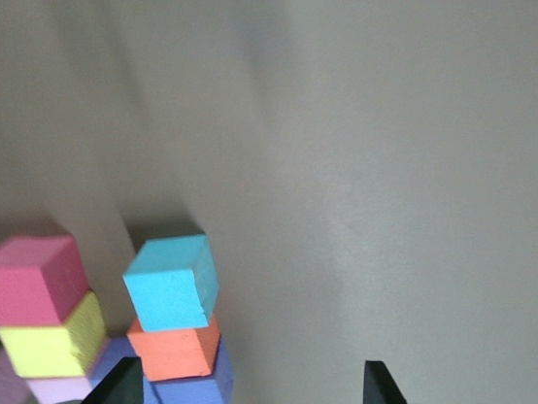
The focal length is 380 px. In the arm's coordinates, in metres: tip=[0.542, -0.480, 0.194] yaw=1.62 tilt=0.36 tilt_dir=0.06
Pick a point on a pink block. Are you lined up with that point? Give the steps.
Pink block: pixel (32, 282)
Where the gripper would land: (264, 212)
Error right in the image ≈ -0.193 m
Error up in the image ≈ -0.037 m
Image right, in the arm's axes = (cos(yaw), sin(yaw)) = (cos(1.62), sin(1.62)) = (-0.049, 0.999)
Image up, in the arm's axes = (-sin(yaw), cos(yaw)) = (-0.999, -0.049)
Move = error right × image right + error up × image up = -0.193 × (-0.049, 0.999) + (-0.037) × (-0.999, -0.049) = (0.046, -0.191) m
New position = tip + move = (0.542, -0.480) + (0.046, -0.191) = (0.588, -0.671) m
Length of the move = √(0.046² + (-0.191)²) = 0.196 m
Lined up (within 0.02 m)? 0.196 ≥ 0.02, so no
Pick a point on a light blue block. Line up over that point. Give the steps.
Light blue block: pixel (170, 279)
Where the gripper would land: (264, 212)
Error right in the image ≈ -0.076 m
Error up in the image ≈ -0.032 m
Image right, in the arm's axes = (cos(yaw), sin(yaw)) = (cos(1.62), sin(1.62)) = (-0.049, 0.999)
Image up, in the arm's axes = (-sin(yaw), cos(yaw)) = (-0.999, -0.049)
Move = error right × image right + error up × image up = -0.076 × (-0.049, 0.999) + (-0.032) × (-0.999, -0.049) = (0.036, -0.074) m
New position = tip + move = (0.542, -0.480) + (0.036, -0.074) = (0.578, -0.554) m
Length of the move = √(0.036² + (-0.074)²) = 0.082 m
Lined up before moving (within 0.02 m)? 0.082 ≥ 0.02, so no
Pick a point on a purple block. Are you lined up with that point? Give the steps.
Purple block: pixel (193, 400)
Where the gripper would land: (264, 212)
Error right in the image ≈ -0.074 m
Error up in the image ≈ -0.172 m
Image right, in the arm's axes = (cos(yaw), sin(yaw)) = (cos(1.62), sin(1.62)) = (-0.049, 0.999)
Image up, in the arm's axes = (-sin(yaw), cos(yaw)) = (-0.999, -0.049)
Move = error right × image right + error up × image up = -0.074 × (-0.049, 0.999) + (-0.172) × (-0.999, -0.049) = (0.175, -0.065) m
New position = tip + move = (0.542, -0.480) + (0.175, -0.065) = (0.717, -0.545) m
Length of the move = √(0.175² + (-0.065)²) = 0.187 m
Lined up (within 0.02 m)? 0.187 ≥ 0.02, so no
